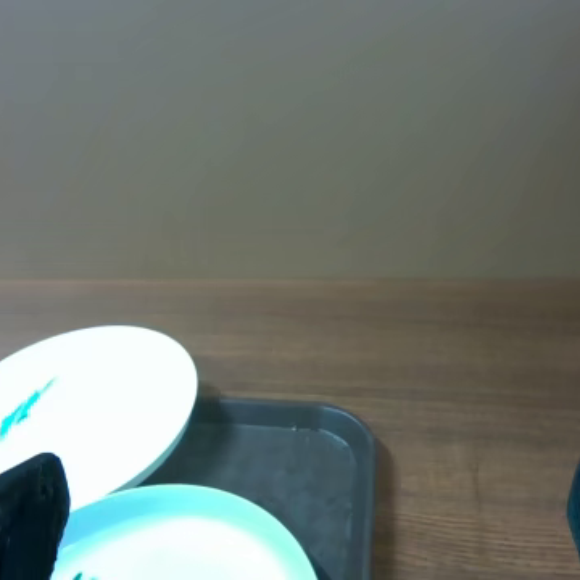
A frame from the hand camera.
From the jaws, how far left or right is the grey tray seen at (279, 451)? [m] Roughly is fine. Count left as positive. +0.03
Give the along-axis distance from the fingertip plane to the grey tray seen at (279, 451). [m] Roughly is fine. 0.21
